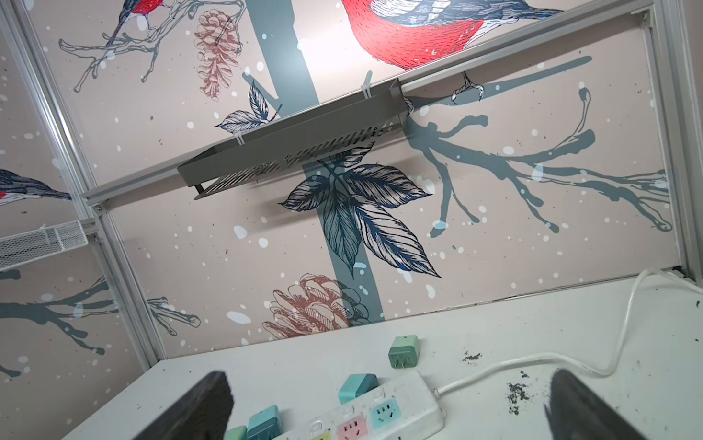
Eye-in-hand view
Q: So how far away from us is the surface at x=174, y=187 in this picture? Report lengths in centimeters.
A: approx. 81.7 cm
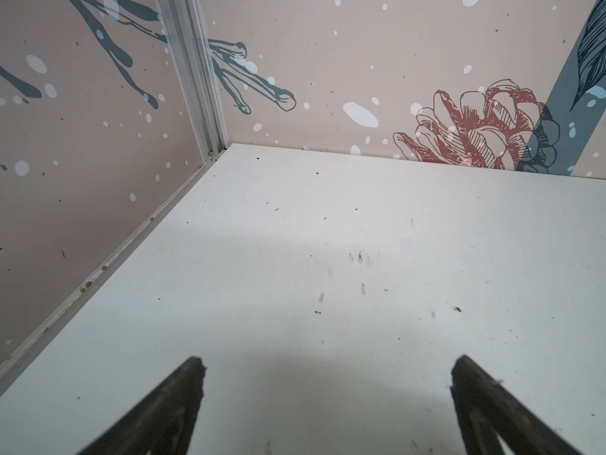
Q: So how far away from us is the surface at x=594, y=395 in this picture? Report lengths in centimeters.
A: approx. 16.4 cm
